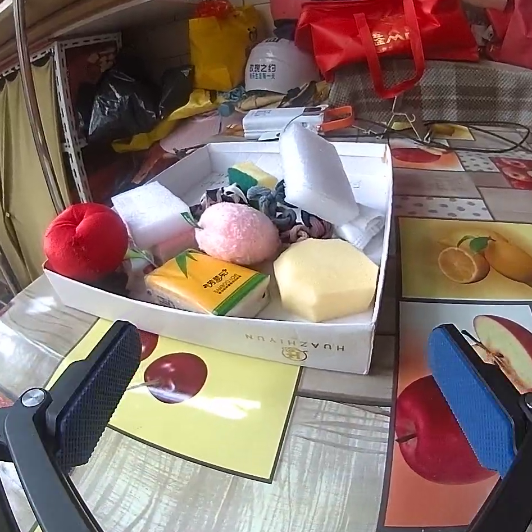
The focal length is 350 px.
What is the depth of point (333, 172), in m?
0.268
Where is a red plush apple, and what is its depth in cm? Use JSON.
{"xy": [86, 233], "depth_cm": 21.2}
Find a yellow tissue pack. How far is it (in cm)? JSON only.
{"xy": [206, 283], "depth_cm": 20.8}
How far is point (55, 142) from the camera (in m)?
0.845
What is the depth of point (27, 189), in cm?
98.8
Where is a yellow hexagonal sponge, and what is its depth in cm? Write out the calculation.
Pixel: (324, 278)
Edges: (276, 280), (377, 280)
Size in pixels = 377 − 276 = 101 px
Real size ≈ 6.3 cm
Distance = focal length × real size ÷ size in pixels = 350 × 6.3 ÷ 101 = 21.8 cm
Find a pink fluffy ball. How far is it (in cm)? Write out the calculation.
Pixel: (237, 233)
Edges: (197, 223), (281, 244)
Size in pixels = √((281 − 197)² + (244 − 223)²) = 87 px
Real size ≈ 5.9 cm
Distance = focal length × real size ÷ size in pixels = 350 × 5.9 ÷ 87 = 23.7 cm
